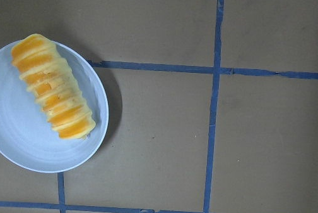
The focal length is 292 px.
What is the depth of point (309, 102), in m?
0.456
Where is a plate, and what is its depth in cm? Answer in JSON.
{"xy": [25, 143], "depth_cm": 46.8}
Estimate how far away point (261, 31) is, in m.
0.432
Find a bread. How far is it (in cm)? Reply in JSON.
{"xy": [54, 86], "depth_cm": 40.2}
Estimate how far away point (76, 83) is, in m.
0.432
